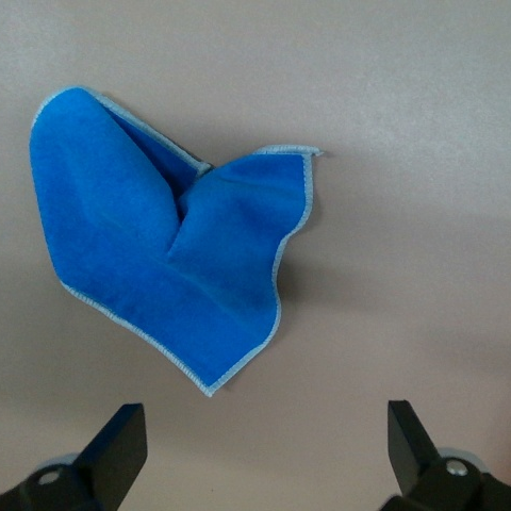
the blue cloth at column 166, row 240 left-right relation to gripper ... left
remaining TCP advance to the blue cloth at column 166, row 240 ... 9 cm
